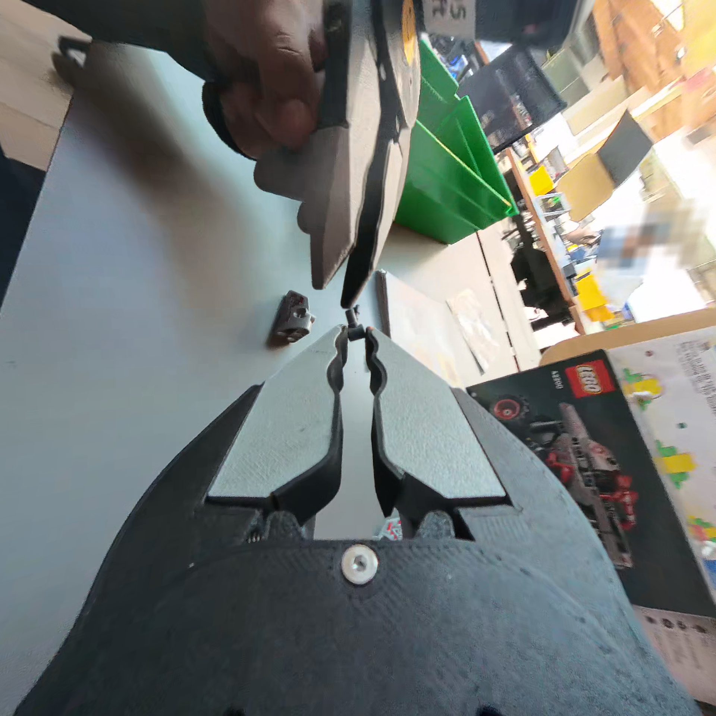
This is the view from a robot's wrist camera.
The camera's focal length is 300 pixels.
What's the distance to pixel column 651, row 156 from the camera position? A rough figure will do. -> 4.72 m.
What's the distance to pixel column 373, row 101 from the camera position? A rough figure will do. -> 0.14 m.
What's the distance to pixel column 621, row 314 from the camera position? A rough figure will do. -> 1.89 m.
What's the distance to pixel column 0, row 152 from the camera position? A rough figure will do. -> 0.15 m.
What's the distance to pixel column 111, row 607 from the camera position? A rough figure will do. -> 0.05 m.
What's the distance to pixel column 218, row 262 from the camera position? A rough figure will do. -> 0.19 m.
